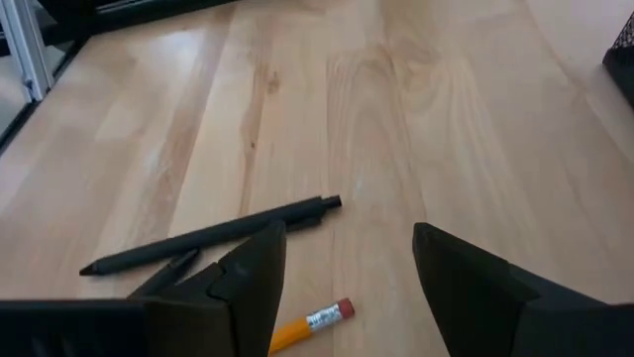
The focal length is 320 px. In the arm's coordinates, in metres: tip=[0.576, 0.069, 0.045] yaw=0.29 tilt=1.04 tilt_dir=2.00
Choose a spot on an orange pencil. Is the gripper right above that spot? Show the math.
Orange pencil: at (333, 313)
Going straight down, the gripper lands at: (365, 280)
Gap right in the picture ≈ -0.014 m
Gap up in the picture ≈ -0.013 m
Picture right, in the arm's axes = (cos(yaw), sin(yaw)) = (cos(0.29), sin(0.29)) = (0.958, 0.286)
Picture up, in the arm's axes = (-sin(yaw), cos(yaw)) = (-0.286, 0.958)
Move = gap right × picture right + gap up × picture up = -0.014 × (0.958, 0.286) + (-0.013) × (-0.286, 0.958) = (-0.010, -0.016) m
Goal = tip + move = (0.576, 0.069) + (-0.010, -0.016) = (0.566, 0.053) m
Length of the move = √((-0.010)² + (-0.016)²) = 0.019 m
Lined up (within 0.02 m)? 0.019 < 0.02, so yes
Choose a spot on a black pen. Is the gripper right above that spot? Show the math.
Black pen: at (302, 213)
Going straight down, the gripper lands at: (365, 280)
Gap right in the picture ≈ -0.027 m
Gap up in the picture ≈ 0.034 m
Picture right, in the arm's axes = (cos(yaw), sin(yaw)) = (cos(0.29), sin(0.29)) = (0.958, 0.286)
Picture up, in the arm's axes = (-sin(yaw), cos(yaw)) = (-0.286, 0.958)
Move = gap right × picture right + gap up × picture up = -0.027 × (0.958, 0.286) + 0.034 × (-0.286, 0.958) = (-0.036, 0.025) m
Goal = tip + move = (0.576, 0.069) + (-0.036, 0.025) = (0.540, 0.094) m
Length of the move = √((-0.036)² + 0.025²) = 0.044 m
Lined up (within 0.02 m)? 0.044 ≥ 0.02, so no
